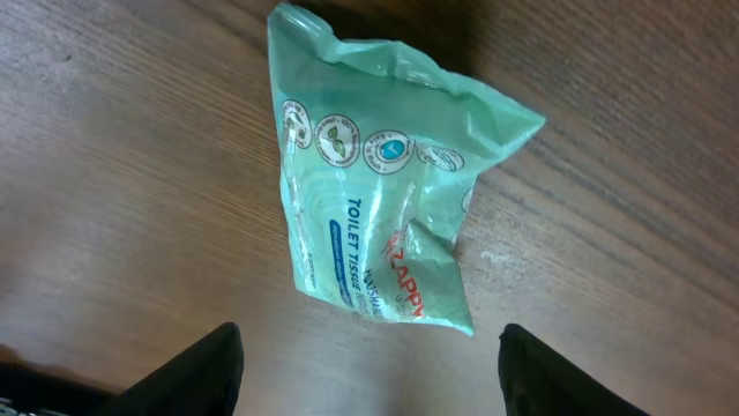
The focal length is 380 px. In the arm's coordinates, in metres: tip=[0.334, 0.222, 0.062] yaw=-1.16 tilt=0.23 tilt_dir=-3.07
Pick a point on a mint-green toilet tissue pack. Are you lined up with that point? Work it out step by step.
Mint-green toilet tissue pack: pixel (375, 190)
Going straight down, the gripper lands at: (374, 253)
Error right in the picture ≈ 0.000 m
Error up in the picture ≈ 0.023 m
Picture right, in the arm's axes = (cos(yaw), sin(yaw)) = (cos(-1.16), sin(-1.16)) = (0.399, -0.917)
Picture up, in the arm's axes = (-sin(yaw), cos(yaw)) = (0.917, 0.399)
Move = error right × picture right + error up × picture up = 0.000 × (0.399, -0.917) + 0.023 × (0.917, 0.399) = (0.021, 0.009) m
Goal = tip + move = (0.334, 0.222) + (0.021, 0.009) = (0.355, 0.231) m
Length of the move = √(0.021² + 0.009²) = 0.023 m
Lined up (within 0.02 m)? 0.023 ≥ 0.02, so no
